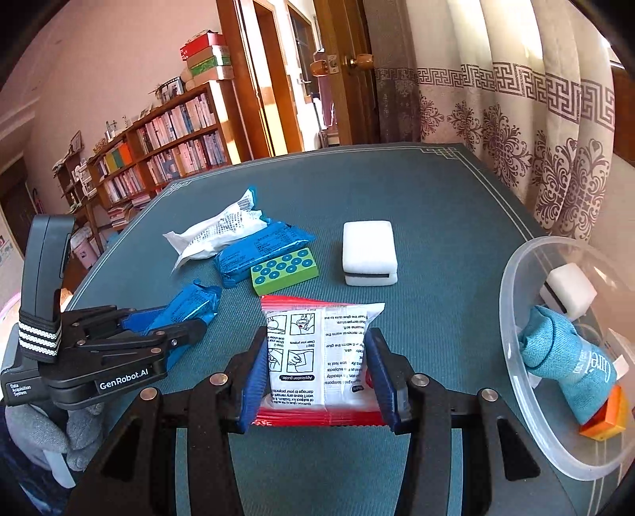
With respect to the bookshelf at (188, 137), does the green dotted block at (285, 271) appear down or up in the frame?
a: down
b: up

a

Pick the bookshelf at (188, 137) as your reference: is the green dotted block at (285, 271) to the left or to the right in the frame?
a: left
b: right

b

The bookshelf at (188, 137) stays where it is. Does the blue packet at (278, 239) need to move up or down in the image to get there?
a: down
b: up

b

